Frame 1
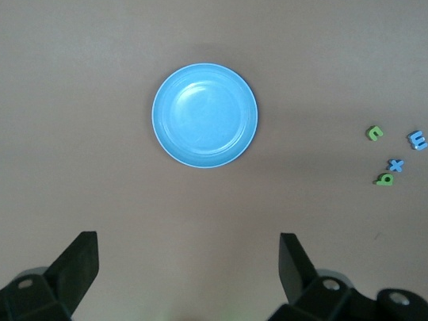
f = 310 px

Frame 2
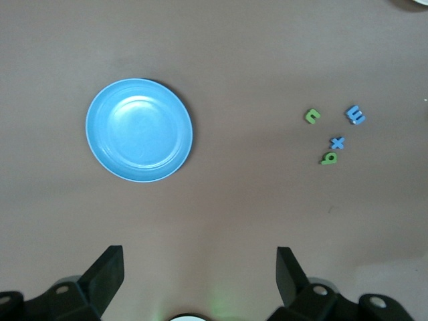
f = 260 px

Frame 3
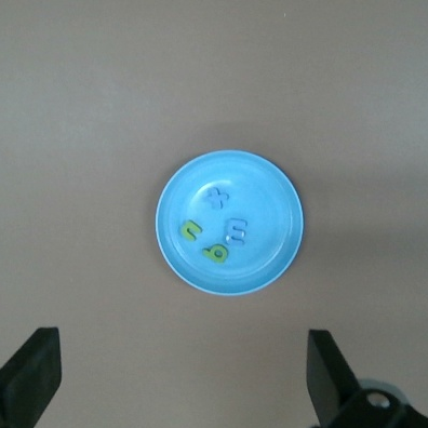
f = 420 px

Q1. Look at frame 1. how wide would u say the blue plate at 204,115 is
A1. around 0.201 m

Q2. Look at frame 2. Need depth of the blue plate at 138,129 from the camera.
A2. around 0.506 m

